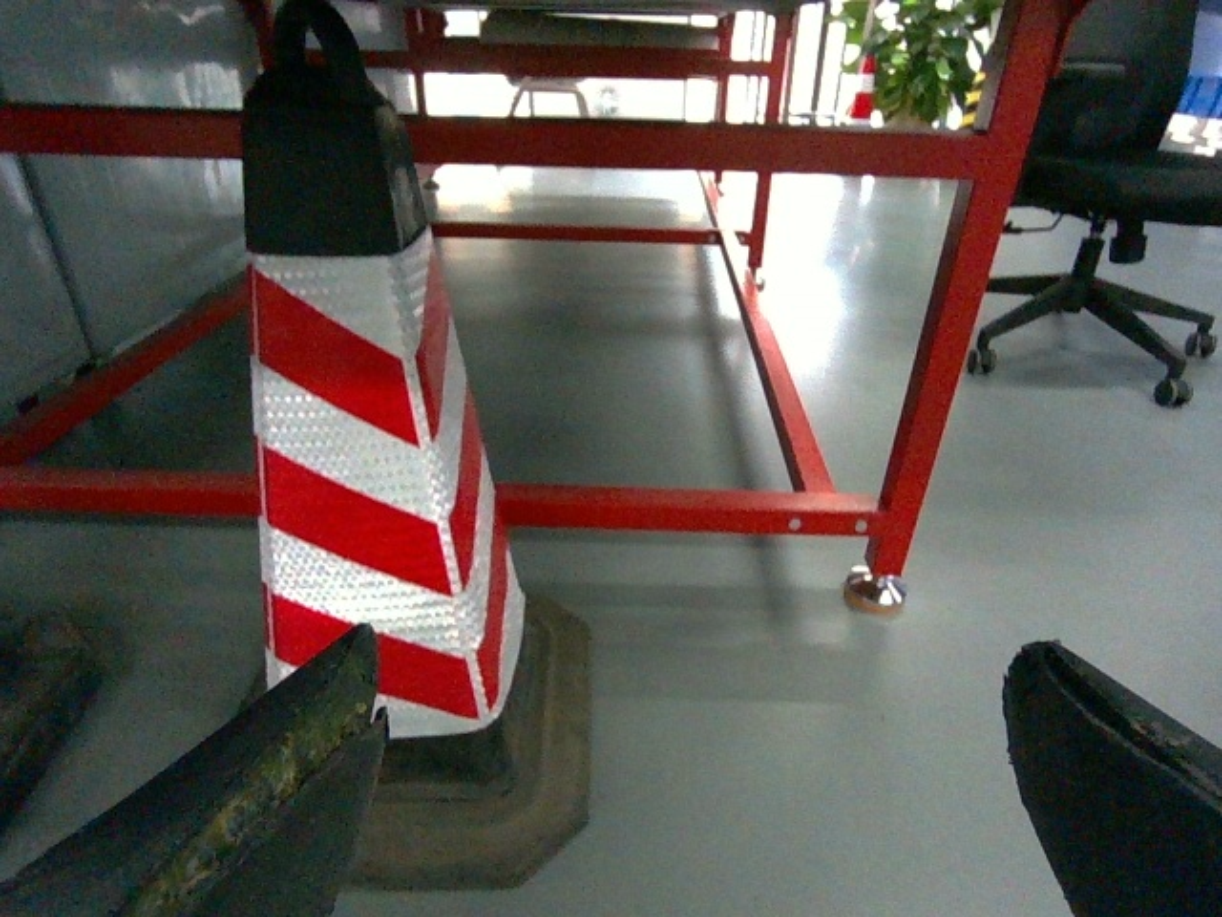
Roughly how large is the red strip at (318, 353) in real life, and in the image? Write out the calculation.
Actual size ≈ 11.9 cm
Opposite edges: (254, 314), (409, 409)
Apparent size = sqrt((409 - 254)^2 + (409 - 314)^2) = 182 px
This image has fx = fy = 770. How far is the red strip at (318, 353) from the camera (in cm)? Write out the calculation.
Depth = focal length * actual size / apparent size = 770 * 11.9 / 182 = 50.3 cm
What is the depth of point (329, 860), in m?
0.086
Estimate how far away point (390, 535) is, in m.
0.585
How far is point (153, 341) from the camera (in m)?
1.320
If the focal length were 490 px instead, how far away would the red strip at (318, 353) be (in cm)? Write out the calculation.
Depth = focal length * actual size / apparent size = 490 * 11.9 / 182 = 32.0 cm
